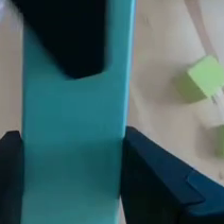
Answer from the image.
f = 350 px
(1) How far away from the viewer does the teal bar at (72, 202) sit?
Solution: 3.9 inches.
(2) Camera-to-point at (223, 150) range?
Solution: 13.3 inches.
(3) Is the point at (121, 142) less than 7 inches from the camera?
Solution: Yes.
(4) Could you check if the point at (209, 10) is closer to the camera than 20 inches?
Solution: Yes.
(5) Along the viewing direction, how far away is the point at (115, 9)?
Solution: 3.5 inches.
